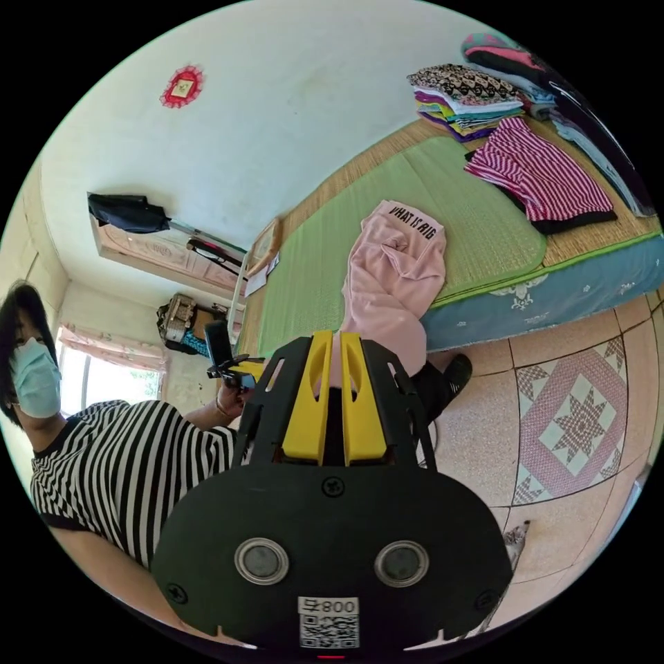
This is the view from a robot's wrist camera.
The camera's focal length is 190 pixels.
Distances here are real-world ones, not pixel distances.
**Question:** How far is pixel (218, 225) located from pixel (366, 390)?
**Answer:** 143.5 cm

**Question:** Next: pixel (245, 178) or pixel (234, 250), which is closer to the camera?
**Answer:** pixel (245, 178)

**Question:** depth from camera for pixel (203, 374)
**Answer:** 223.7 cm

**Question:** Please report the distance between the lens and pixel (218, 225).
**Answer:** 102.2 cm

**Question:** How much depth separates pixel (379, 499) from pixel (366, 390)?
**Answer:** 3.9 cm

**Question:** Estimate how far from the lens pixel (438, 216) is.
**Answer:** 35.8 cm

